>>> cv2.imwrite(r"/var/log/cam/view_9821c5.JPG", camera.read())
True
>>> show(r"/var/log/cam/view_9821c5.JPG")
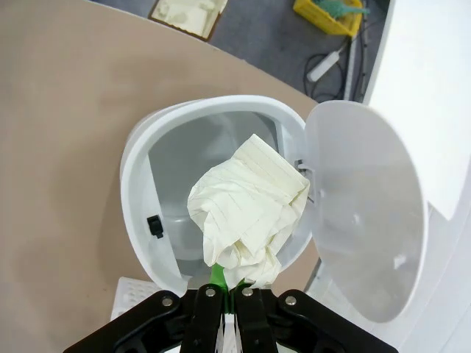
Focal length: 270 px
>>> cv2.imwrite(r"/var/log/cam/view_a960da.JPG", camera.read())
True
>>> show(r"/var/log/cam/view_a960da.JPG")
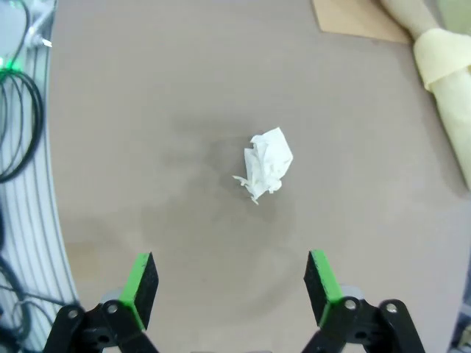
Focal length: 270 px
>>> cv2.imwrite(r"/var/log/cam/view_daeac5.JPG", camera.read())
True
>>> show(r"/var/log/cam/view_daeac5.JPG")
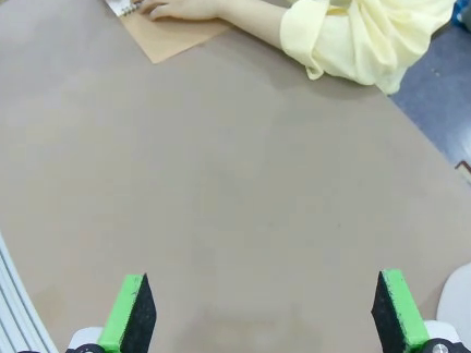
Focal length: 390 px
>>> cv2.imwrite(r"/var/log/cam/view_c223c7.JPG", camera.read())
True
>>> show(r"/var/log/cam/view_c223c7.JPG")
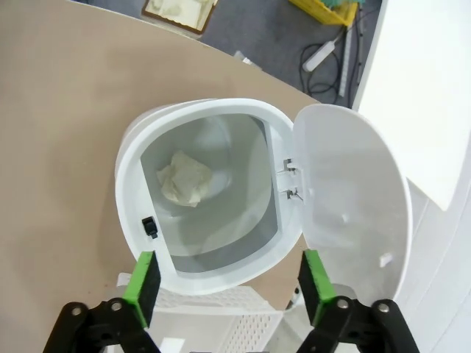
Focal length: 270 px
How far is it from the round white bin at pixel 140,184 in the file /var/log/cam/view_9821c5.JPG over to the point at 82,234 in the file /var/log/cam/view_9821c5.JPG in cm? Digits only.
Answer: 17.0
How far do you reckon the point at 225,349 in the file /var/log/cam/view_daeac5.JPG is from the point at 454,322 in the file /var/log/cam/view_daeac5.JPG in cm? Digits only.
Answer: 27.3
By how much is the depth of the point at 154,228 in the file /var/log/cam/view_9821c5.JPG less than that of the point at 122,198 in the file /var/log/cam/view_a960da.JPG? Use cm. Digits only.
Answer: 10.9
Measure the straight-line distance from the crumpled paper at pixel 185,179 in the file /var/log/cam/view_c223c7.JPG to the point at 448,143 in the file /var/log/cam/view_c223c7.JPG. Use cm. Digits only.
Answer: 69.2
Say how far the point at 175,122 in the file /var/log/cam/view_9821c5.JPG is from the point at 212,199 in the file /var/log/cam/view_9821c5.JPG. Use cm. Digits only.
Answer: 5.3
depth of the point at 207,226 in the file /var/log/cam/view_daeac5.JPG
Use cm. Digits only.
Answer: 49.6
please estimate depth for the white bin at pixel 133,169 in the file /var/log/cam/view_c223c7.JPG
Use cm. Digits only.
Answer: 14.4
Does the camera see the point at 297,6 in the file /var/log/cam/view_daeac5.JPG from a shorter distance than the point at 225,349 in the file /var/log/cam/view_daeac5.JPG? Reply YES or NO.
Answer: NO
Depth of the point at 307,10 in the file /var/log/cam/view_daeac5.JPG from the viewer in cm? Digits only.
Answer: 54.8
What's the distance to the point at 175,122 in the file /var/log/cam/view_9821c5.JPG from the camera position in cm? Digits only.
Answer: 14.0
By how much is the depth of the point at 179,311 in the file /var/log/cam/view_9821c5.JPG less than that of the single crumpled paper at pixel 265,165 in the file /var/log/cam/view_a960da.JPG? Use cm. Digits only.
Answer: 13.9
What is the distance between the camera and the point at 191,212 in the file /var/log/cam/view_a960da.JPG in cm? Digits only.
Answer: 26.7
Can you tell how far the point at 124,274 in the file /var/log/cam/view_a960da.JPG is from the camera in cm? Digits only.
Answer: 26.3
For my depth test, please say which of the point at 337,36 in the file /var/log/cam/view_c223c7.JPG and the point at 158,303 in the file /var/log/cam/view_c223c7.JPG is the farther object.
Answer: point at 337,36 in the file /var/log/cam/view_c223c7.JPG
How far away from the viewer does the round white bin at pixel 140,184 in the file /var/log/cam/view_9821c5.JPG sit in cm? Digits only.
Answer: 14.1
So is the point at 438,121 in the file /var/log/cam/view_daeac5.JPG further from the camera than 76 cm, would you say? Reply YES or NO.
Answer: YES
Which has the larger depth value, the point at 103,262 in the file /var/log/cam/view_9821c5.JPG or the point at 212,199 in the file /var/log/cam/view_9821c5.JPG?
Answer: point at 103,262 in the file /var/log/cam/view_9821c5.JPG
